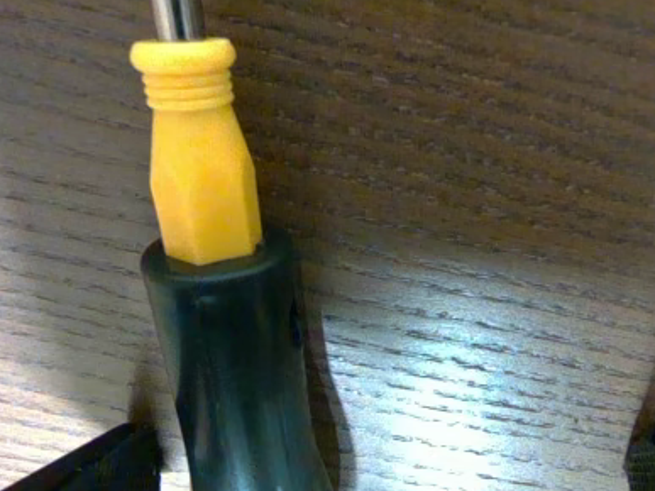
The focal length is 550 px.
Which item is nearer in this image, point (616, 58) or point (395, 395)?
point (616, 58)

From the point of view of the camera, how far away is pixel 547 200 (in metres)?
0.07

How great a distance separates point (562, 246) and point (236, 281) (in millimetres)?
45

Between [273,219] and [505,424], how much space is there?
0.05m

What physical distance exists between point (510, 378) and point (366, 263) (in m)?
0.03

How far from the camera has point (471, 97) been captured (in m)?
0.07

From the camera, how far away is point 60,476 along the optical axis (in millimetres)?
76

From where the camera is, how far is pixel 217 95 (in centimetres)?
6.2

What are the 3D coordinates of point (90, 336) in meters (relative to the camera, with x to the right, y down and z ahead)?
(-0.038, 0.015, 0.093)

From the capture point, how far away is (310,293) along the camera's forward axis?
0.08 m

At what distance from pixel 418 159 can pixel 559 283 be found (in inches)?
1.12

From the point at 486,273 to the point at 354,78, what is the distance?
1.32 inches

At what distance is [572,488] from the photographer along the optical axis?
0.10 meters

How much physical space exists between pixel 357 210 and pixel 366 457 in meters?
0.05

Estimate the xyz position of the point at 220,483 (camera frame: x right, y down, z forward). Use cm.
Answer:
(-1.4, 3.2, 7.6)

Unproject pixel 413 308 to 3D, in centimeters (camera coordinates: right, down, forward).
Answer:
(1.3, 1.0, 8.3)

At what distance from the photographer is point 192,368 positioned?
7.0 cm

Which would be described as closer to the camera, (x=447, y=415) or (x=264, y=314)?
(x=264, y=314)

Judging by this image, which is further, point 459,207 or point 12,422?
point 12,422

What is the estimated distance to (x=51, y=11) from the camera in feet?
0.23

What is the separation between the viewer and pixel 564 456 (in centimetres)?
9.2
